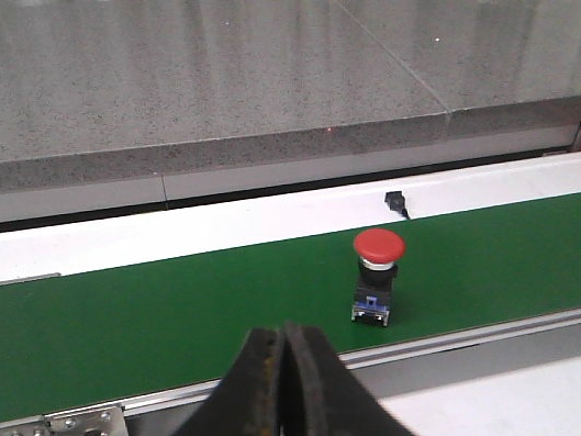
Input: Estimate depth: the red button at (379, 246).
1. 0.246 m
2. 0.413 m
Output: 2.
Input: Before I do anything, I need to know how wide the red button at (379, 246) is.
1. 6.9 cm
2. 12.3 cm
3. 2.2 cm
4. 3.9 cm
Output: 4.
